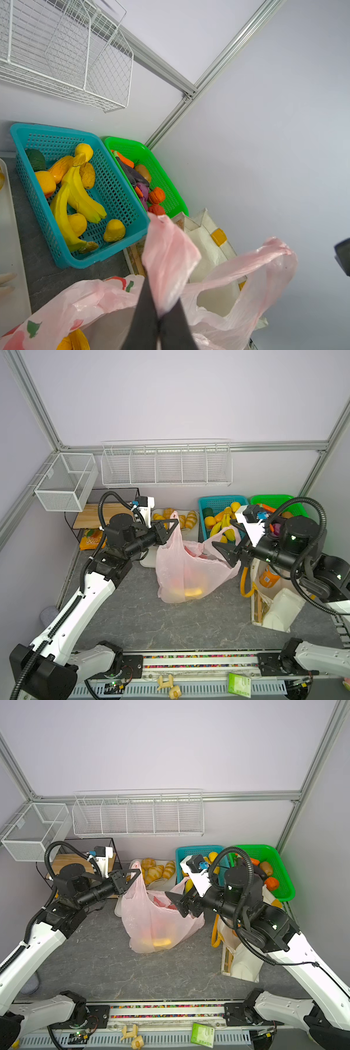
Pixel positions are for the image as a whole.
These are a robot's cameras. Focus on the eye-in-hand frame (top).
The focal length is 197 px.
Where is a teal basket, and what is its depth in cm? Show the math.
Location: (23, 133)
Endpoints: (53, 126), (108, 257)
Size in pixels = √((108 − 53)² + (257 − 126)²) = 142 px
True size ≈ 35.8 cm
Depth = focal length × true size ÷ size in pixels = 197 × 35.8 ÷ 142 = 49.7 cm
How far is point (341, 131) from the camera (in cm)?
58.0
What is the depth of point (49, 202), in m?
0.52
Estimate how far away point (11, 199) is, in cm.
43.9
